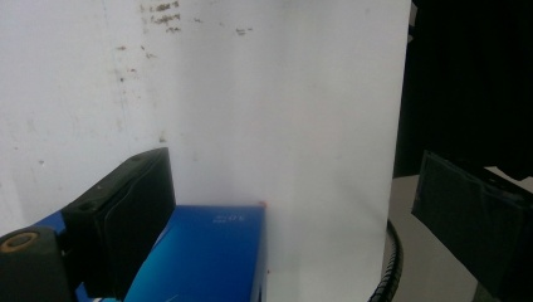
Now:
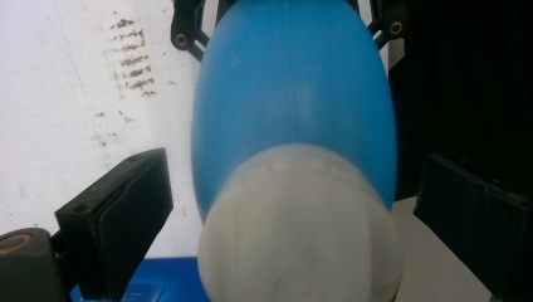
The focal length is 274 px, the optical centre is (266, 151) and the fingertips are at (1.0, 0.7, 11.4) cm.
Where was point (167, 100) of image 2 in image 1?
[192, 38]
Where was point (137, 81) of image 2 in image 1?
[163, 15]
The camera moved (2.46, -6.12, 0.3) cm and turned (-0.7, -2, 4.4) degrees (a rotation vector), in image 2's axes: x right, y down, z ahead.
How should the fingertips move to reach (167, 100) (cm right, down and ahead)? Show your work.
In image 1: (192, 38)
Lens distortion: small
Without the rotation = (192, 38) rotated by (0.7, 2, -4.4) degrees = (193, 41)
Parallax in y = 41 - 100 = -59 px
Pixels from centre = 41 - 151 = -110 px
Depth = (focal length * move down - pixels from centre * move ahead) / parallax = (274 * (-6.12) - (-110) * 0.3) / (-59) = (-1676.88 - (-33)) / (-59) = -1643.88 / (-59) = 27.9 cm
Right of the camera = (x - centre x) * depth / focal length = (167 - 266) * 27.9 / 274 = -10.1 cm
Down from the camera = (y - centre y) * depth / focal length = (100 - 151) * 27.9 / 274 = -5.2 cm
From the fingertips = (right, down, depth) - fingertips = (-10.1, -5.2, 27.9) - (1.0, 0.7, 11.4) = (-11.1, -5.9, 16.5) cm
Between the fingers? no
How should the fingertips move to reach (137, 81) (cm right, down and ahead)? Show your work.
In image 1: (163, 15)
Lens distortion: small
Without the rotation = (163, 15) rotated by (0.7, 2, -4.4) degrees = (163, 21)
Parallax in y = 21 - 81 = -60 px
Pixels from centre = 21 - 151 = -130 px
Depth = (focal length * move down - pixels from centre * move ahead) / parallax = (274 * (-6.12) - (-130) * 0.3) / (-60) = (-1676.88 - (-39)) / (-60) = -1637.88 / (-60) = 27.3 cm
Right of the camera ~ -13.0 cm
Down from the camera ~ -7.1 cm
From the fingertips = (right, down, depth) - fingertips = (-13.0, -7.1, 27.3) - (1.0, 0.7, 11.4) = (-14.0, -7.8, 15.9) cm
Between the fingers? no
